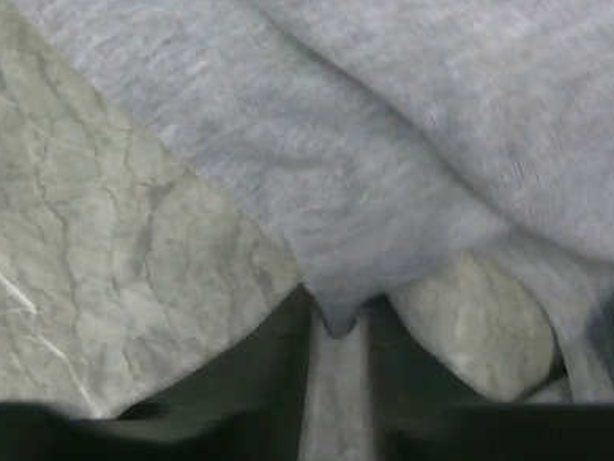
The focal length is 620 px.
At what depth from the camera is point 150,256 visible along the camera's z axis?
0.16 m

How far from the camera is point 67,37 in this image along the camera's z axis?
0.13 metres

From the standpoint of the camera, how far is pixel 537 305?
0.15 meters

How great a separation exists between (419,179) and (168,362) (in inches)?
3.36

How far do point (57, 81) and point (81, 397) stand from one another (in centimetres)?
8.6

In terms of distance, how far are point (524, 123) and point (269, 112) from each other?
2.00 inches

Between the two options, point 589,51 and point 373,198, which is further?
point 373,198

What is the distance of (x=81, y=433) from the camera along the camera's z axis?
0.137 ft

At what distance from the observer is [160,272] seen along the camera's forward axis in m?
0.16

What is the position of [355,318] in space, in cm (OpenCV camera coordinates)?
(1.2, 2.2, 15.6)

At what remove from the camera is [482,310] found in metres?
0.15

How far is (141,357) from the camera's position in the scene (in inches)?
6.66

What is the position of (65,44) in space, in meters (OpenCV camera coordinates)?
(-0.048, -0.037, 0.128)

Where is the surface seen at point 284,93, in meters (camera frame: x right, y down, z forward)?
(-0.004, -0.028, 0.126)

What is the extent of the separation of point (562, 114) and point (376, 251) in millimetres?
50

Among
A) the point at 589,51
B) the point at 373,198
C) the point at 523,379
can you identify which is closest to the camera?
the point at 589,51

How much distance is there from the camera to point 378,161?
13.0 cm

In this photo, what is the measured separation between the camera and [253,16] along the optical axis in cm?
12.3

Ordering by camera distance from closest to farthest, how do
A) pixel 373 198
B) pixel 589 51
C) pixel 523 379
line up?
pixel 589 51 < pixel 373 198 < pixel 523 379

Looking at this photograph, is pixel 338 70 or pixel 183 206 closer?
pixel 338 70

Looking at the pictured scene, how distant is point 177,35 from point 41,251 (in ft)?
0.22

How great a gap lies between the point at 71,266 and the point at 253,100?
6.7cm
